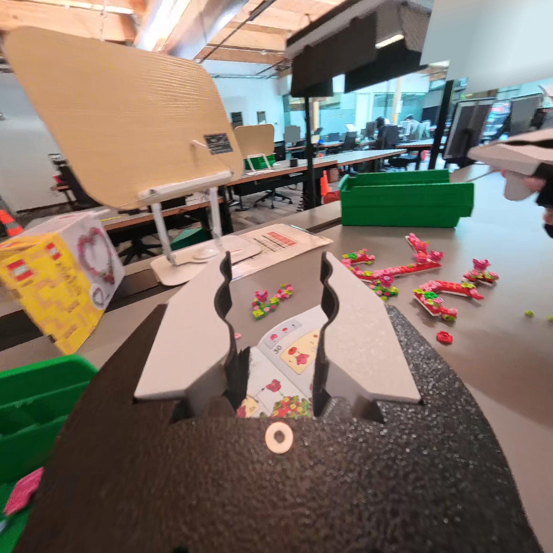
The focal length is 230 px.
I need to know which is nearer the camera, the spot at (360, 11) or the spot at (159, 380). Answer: The spot at (159, 380).
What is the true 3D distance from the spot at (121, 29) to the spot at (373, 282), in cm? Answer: 691.5 centimetres.
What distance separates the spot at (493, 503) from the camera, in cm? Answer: 4.4 centimetres.
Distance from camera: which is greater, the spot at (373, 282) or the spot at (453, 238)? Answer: The spot at (453, 238).
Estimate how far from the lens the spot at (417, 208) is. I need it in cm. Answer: 54.8 centimetres.
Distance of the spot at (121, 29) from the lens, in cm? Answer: 440.0 centimetres.
